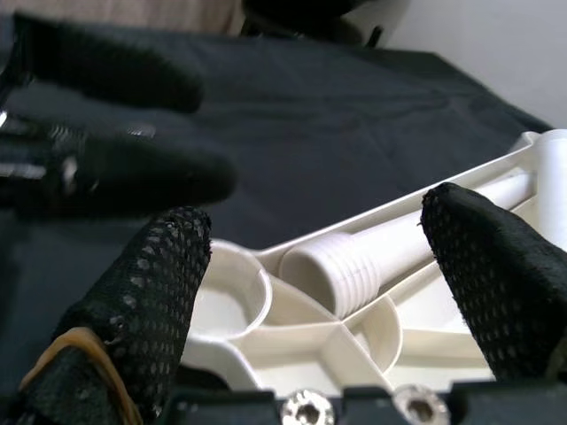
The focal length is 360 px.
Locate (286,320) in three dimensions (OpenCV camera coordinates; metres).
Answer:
(0.000, 0.052, 0.168)

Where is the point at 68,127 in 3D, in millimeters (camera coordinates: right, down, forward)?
(-48, -18, 79)

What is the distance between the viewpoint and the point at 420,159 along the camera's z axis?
1.295 feet

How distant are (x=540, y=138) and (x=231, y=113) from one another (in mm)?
337

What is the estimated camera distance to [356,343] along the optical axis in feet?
0.540

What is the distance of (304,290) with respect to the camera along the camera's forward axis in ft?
0.588

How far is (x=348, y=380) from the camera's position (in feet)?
0.523

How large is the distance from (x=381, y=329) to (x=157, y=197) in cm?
13.4

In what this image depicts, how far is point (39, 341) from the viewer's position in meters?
0.156

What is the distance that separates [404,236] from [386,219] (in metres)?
0.028

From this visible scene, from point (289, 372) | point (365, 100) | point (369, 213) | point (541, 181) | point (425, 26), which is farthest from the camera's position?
point (425, 26)

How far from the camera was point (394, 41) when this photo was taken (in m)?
0.840

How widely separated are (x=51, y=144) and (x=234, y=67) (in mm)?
388

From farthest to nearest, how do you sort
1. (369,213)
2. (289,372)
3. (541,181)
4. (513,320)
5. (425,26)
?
1. (425,26)
2. (541,181)
3. (369,213)
4. (289,372)
5. (513,320)

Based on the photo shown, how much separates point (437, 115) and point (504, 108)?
9.76 inches

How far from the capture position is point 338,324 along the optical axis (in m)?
0.165

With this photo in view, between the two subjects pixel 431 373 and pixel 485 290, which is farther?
pixel 431 373

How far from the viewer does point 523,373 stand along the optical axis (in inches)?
2.44

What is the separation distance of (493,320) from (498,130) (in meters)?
0.586

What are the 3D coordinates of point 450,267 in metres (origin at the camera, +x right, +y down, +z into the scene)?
(0.040, 0.015, 0.089)

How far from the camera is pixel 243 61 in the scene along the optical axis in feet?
1.488

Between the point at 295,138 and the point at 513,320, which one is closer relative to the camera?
the point at 513,320

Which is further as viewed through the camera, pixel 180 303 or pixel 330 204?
pixel 330 204
